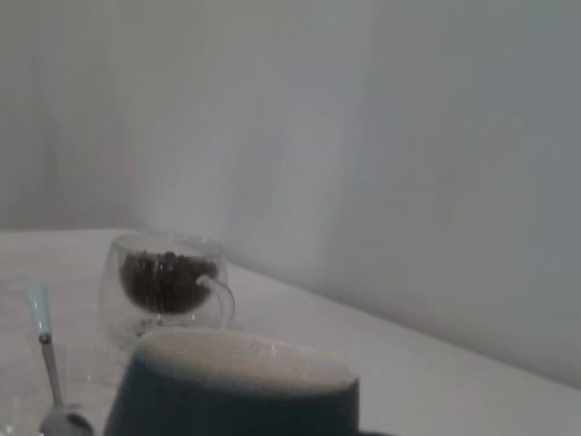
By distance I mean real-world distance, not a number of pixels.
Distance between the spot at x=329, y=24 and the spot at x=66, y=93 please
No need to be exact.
Just about 21 inches.
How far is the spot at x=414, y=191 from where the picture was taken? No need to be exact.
Approximately 21 inches.
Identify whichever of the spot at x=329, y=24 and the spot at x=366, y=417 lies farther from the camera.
The spot at x=329, y=24 is the more distant one.
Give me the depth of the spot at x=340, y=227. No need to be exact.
24 inches.
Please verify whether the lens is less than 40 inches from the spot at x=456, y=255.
Yes.
